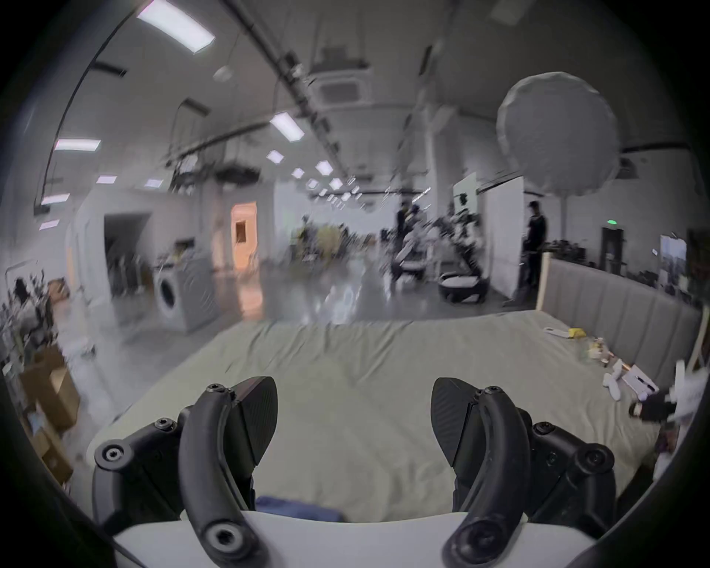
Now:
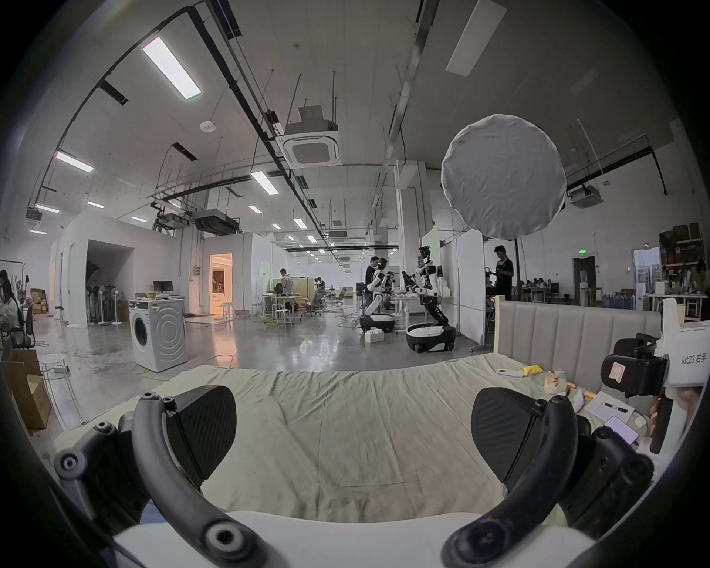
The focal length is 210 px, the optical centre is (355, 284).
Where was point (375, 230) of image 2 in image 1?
[401, 175]
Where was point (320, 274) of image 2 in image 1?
[344, 220]
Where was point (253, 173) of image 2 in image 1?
[274, 119]
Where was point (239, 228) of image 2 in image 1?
[260, 178]
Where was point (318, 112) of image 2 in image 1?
[342, 52]
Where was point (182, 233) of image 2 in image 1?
[201, 189]
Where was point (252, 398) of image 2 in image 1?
[306, 355]
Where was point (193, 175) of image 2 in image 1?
[207, 128]
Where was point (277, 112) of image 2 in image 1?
[299, 53]
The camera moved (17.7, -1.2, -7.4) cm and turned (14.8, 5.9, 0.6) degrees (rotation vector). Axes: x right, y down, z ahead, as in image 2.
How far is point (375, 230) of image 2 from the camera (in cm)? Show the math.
Match in image 1: (401, 175)
Lens distortion: too large to triangulate
Depth by eye ≈ 823.0 cm
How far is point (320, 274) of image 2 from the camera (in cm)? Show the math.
Match in image 1: (344, 220)
Lens distortion: small
Without the rotation = (344, 220) rotated by (-14.8, -5.9, -0.6) degrees = (323, 276)
Shift in x = 323 - 320 = 3 px, too small to triangulate
Depth by eye ≈ 796.1 cm
